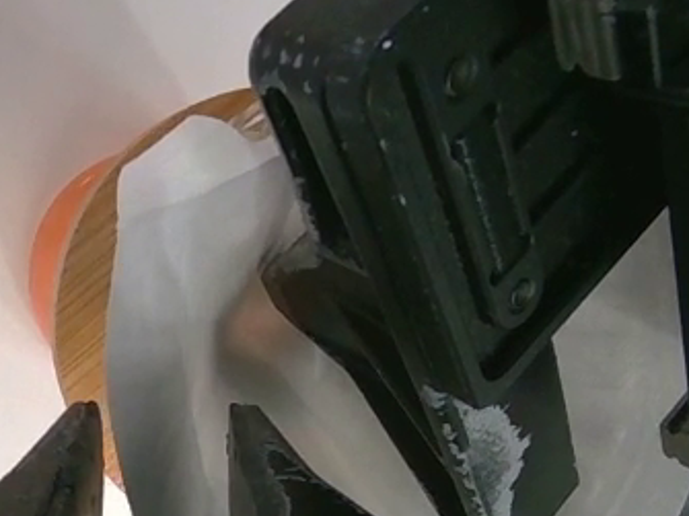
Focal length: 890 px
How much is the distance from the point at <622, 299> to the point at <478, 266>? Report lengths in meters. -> Roughly 0.081 meters.
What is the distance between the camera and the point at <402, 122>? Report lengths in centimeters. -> Roughly 8.0 centimeters.
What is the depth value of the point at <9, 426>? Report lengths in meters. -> Roughly 0.298 meters.
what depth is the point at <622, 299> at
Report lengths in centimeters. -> Roughly 16.6 centimeters.
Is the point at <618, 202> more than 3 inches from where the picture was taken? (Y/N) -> Y.
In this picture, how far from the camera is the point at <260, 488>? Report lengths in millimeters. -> Roughly 103 millimeters.
